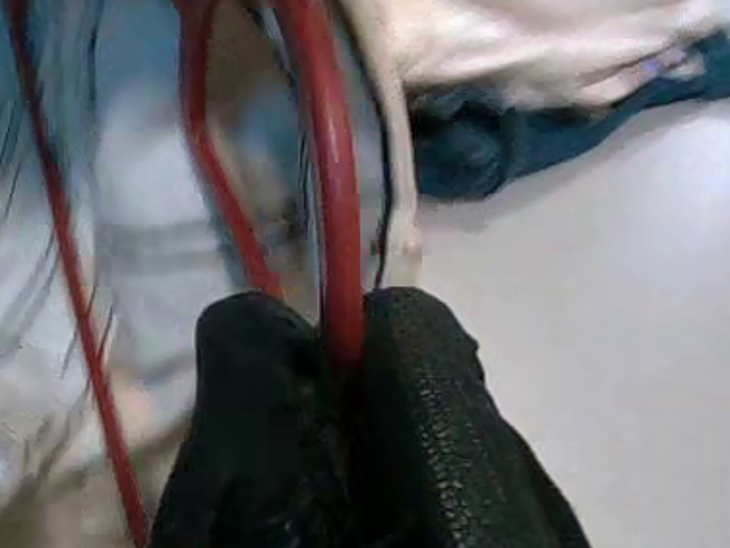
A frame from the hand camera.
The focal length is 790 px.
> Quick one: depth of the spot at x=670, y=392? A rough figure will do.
roughly 28 cm
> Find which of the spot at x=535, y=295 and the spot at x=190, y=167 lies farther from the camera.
the spot at x=535, y=295
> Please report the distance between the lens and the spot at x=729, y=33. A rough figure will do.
roughly 48 cm
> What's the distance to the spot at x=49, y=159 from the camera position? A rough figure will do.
roughly 20 cm
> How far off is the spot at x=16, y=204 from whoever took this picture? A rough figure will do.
roughly 20 cm
